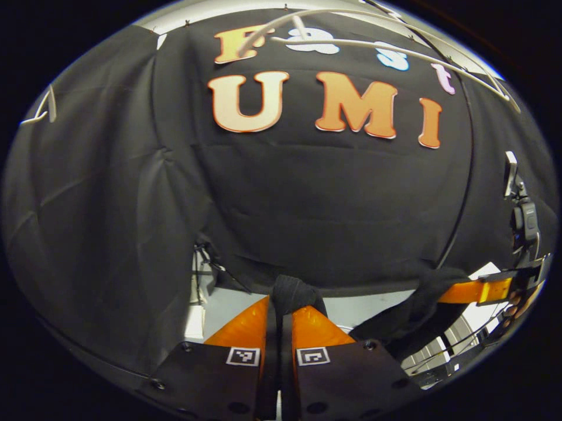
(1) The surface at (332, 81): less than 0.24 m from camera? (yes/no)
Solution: No
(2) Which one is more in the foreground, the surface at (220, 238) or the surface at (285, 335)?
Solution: The surface at (285, 335)
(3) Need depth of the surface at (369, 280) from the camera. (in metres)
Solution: 1.045 m
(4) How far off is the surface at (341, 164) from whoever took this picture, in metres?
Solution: 0.704 m
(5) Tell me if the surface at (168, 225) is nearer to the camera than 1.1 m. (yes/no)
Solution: Yes
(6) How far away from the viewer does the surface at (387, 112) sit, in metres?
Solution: 0.553 m
